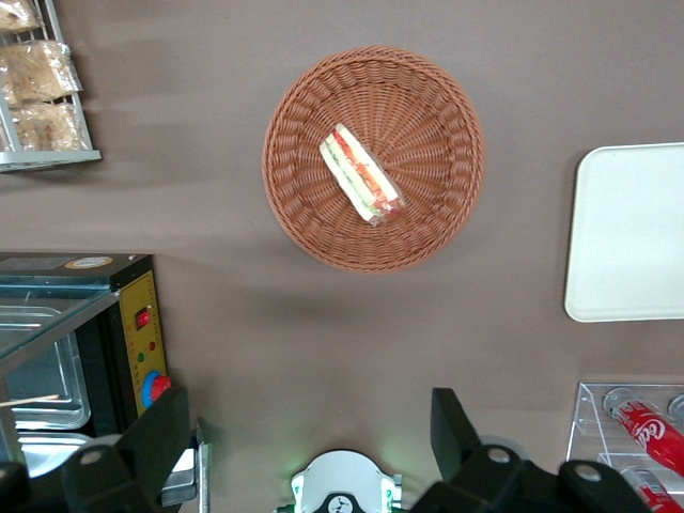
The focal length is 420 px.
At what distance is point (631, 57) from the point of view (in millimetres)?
546

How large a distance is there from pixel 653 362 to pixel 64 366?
36.06 inches

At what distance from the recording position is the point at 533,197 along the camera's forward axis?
0.603m

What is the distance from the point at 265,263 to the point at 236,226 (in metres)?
0.073

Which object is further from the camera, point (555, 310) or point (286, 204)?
point (555, 310)

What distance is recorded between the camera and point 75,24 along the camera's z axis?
56.9 cm

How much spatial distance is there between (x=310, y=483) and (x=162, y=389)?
0.964ft

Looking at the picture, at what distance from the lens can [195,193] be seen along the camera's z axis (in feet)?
2.058

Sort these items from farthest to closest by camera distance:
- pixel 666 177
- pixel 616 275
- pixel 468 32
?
pixel 616 275
pixel 666 177
pixel 468 32

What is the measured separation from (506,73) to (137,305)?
62.0 centimetres

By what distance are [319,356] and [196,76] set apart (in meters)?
0.465

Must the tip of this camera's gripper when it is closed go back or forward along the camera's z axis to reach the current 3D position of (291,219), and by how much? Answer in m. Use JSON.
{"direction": "forward", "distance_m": 0.419}

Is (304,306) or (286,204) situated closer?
(286,204)

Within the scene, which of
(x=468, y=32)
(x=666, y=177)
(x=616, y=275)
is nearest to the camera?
(x=468, y=32)

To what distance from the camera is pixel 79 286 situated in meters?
0.552

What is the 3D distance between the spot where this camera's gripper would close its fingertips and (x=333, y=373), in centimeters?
55.6

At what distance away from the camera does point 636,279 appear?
2.062ft

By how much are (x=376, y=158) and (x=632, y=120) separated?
36.2 cm

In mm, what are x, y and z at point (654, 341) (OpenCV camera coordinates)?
(494, 127, 657)

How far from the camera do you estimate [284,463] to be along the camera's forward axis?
29.92 inches

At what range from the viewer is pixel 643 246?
0.613 m

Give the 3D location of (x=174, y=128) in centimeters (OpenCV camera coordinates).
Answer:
(-24.8, -19.5, 60.2)

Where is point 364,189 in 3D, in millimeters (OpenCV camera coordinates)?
(24, -88, 502)

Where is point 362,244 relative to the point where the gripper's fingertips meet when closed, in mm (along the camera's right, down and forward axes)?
(39, -79, 450)

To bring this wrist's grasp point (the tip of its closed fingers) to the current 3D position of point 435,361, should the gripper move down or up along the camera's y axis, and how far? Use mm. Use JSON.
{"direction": "down", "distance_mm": 113}

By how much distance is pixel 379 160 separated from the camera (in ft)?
1.903
